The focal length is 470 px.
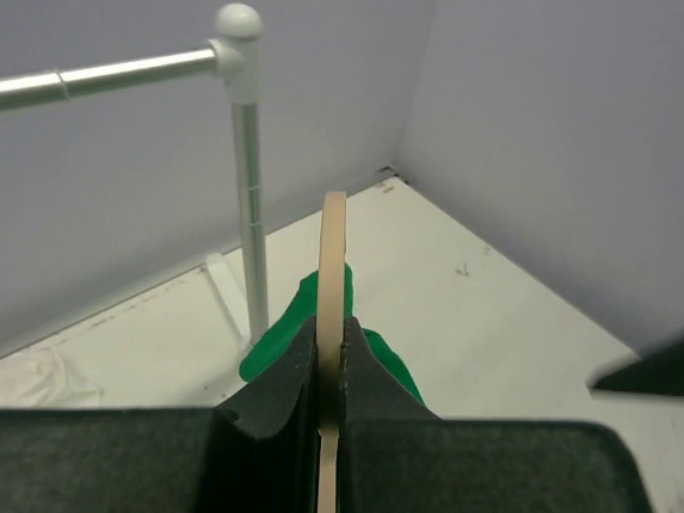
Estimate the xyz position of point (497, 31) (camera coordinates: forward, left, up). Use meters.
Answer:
(0.732, -0.245, 0.354)

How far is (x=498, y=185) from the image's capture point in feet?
2.75

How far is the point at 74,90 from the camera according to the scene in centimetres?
27.1

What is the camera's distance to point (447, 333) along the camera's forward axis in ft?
2.27

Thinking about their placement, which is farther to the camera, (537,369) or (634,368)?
(537,369)

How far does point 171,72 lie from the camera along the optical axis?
30.2 centimetres

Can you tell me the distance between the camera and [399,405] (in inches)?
3.34

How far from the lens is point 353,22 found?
692 mm

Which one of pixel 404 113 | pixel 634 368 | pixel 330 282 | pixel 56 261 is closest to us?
pixel 330 282

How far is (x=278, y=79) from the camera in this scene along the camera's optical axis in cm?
66.4

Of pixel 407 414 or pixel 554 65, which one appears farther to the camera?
pixel 554 65

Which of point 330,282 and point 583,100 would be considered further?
point 583,100

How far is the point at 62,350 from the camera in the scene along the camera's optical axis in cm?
60.0

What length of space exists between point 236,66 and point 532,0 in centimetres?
55.2

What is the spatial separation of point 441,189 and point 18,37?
0.71 m

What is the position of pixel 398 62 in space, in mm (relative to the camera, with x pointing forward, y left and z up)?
(815, -98, 337)

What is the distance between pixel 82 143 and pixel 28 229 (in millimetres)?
123

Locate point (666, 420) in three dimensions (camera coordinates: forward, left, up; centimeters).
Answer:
(63.1, -45.9, -23.2)

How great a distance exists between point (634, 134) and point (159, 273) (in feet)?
2.36

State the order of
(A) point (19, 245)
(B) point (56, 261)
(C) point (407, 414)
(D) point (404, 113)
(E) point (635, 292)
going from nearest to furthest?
(C) point (407, 414) → (A) point (19, 245) → (B) point (56, 261) → (E) point (635, 292) → (D) point (404, 113)

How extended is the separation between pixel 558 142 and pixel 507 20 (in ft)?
0.66

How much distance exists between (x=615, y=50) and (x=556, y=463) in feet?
2.44

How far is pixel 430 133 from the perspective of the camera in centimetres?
91.0
